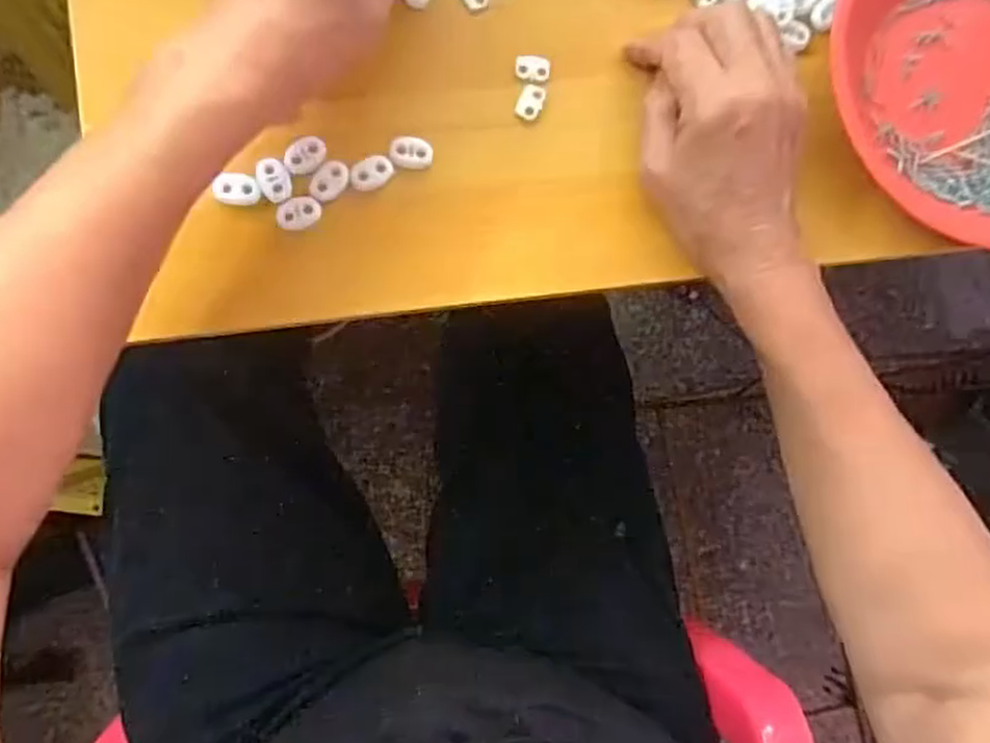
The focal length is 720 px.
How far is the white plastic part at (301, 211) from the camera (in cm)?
36.8
